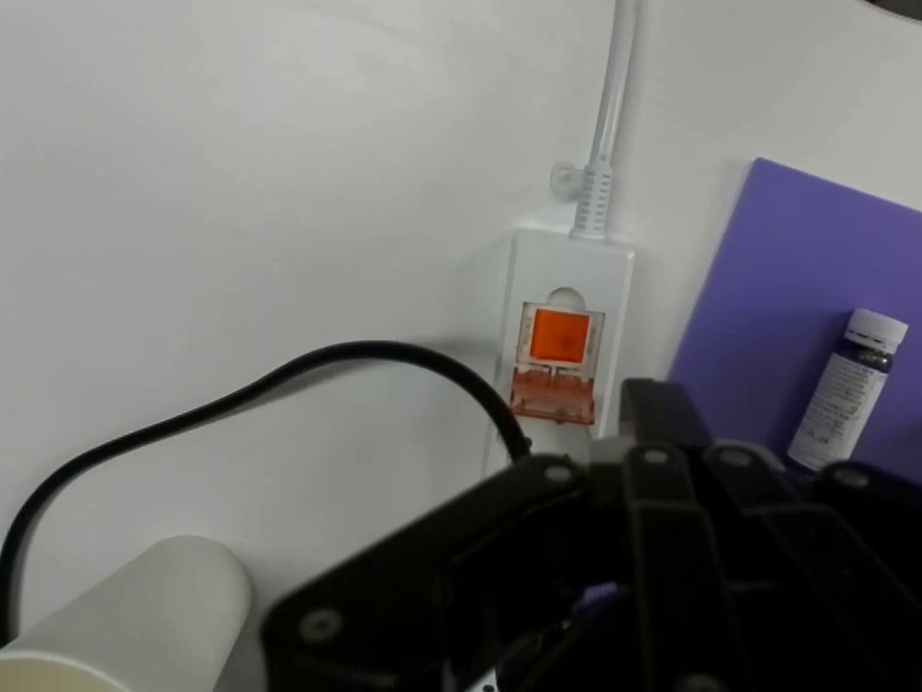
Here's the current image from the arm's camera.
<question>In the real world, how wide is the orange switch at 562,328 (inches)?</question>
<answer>0.9</answer>
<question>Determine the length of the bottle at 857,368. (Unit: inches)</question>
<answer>2.8</answer>
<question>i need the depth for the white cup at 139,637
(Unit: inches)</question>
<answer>10.6</answer>
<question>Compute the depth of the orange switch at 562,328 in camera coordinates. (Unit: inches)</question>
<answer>11.1</answer>
